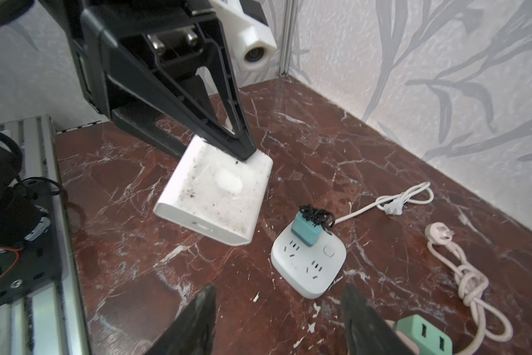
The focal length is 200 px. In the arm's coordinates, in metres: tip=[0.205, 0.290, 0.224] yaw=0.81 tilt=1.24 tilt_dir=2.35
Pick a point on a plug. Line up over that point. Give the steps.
Plug: pixel (432, 340)
Spot straight below the gripper: (256, 351)
Gap right in the image ≈ 0.184 m
Gap up in the image ≈ 0.001 m
Image right, in the arm's axes = (cos(yaw), sin(yaw)) = (cos(0.81), sin(0.81)) = (0.689, 0.724)
Image up, in the arm's axes = (-sin(yaw), cos(yaw)) = (-0.724, 0.689)
Move = gap right × image right + gap up × image up = 0.184 × (0.689, 0.724) + 0.001 × (-0.724, 0.689) = (0.126, 0.134) m
Goal = tip + move = (0.205, 0.290) + (0.126, 0.134) = (0.331, 0.424) m
Length of the move = √(0.126² + 0.134²) = 0.184 m
Lined up before moving (within 0.02 m)? 0.184 ≥ 0.02, so no
